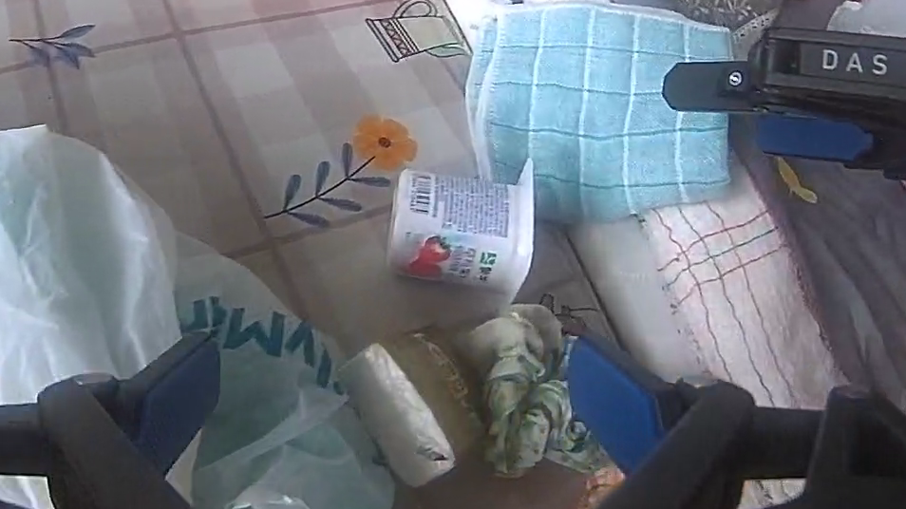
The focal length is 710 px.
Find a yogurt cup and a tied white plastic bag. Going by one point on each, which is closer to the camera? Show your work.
Yogurt cup: at (464, 229), depth ≈ 31.7 cm
Tied white plastic bag: at (37, 252), depth ≈ 19.0 cm
Comparison: 19.0 < 31.7
Answer: tied white plastic bag
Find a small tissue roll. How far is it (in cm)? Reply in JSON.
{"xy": [403, 414], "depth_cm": 24.5}
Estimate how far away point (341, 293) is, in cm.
33.4
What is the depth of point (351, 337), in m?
0.322
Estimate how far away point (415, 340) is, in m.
0.277
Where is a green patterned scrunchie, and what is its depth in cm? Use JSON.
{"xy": [526, 390], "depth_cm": 28.7}
